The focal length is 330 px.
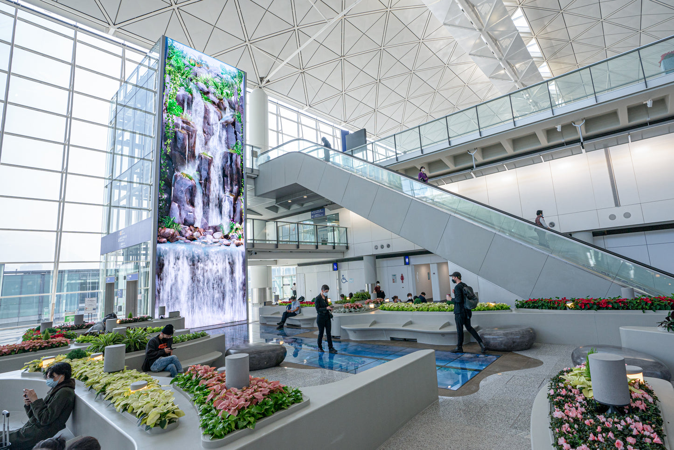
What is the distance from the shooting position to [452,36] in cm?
2352

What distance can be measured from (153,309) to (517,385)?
13493 millimetres

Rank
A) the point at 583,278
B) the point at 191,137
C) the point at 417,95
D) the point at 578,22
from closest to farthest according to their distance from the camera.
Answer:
1. the point at 583,278
2. the point at 191,137
3. the point at 578,22
4. the point at 417,95

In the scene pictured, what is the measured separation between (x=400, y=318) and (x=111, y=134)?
1993 centimetres

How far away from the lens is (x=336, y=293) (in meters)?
25.8

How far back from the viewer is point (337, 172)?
15445 mm

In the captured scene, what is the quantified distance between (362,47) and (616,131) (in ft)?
56.9

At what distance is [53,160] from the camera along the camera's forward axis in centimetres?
1880

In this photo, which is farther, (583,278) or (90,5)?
(90,5)

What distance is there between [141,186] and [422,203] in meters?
13.1

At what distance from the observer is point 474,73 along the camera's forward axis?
28.9 metres

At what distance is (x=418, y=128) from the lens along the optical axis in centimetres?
1700

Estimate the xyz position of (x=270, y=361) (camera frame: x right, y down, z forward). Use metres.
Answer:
(-1.56, 3.20, 7.88)

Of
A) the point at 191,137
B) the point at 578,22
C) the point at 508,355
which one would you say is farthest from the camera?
the point at 578,22

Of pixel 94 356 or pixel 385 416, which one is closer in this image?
pixel 385 416

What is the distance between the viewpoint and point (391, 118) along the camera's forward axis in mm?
33844

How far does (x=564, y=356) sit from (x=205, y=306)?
14.1 meters

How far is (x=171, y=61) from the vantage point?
1631cm

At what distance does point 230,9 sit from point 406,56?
1312 cm

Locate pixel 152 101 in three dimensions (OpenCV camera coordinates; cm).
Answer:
(-890, -596, 1611)

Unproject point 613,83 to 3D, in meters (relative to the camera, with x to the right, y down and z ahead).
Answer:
(9.55, -4.90, 11.57)

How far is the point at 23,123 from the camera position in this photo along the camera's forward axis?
1780 cm

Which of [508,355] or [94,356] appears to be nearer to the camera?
[94,356]
